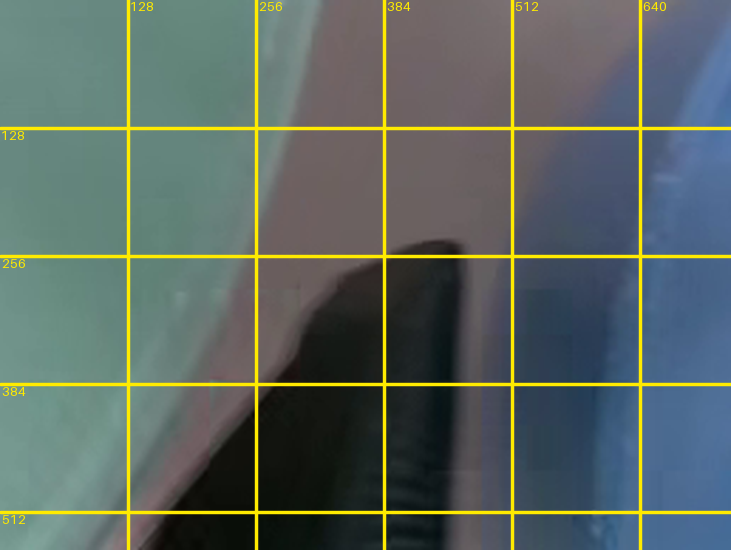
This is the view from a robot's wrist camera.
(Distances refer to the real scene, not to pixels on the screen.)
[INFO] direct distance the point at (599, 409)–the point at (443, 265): 22 millimeters
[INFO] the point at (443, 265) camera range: 79 millimeters
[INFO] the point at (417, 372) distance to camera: 78 millimeters
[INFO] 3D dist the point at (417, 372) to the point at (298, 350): 8 millimeters
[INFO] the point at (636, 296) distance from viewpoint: 90 millimeters
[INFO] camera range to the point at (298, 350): 77 millimeters
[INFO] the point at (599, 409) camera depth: 92 millimeters
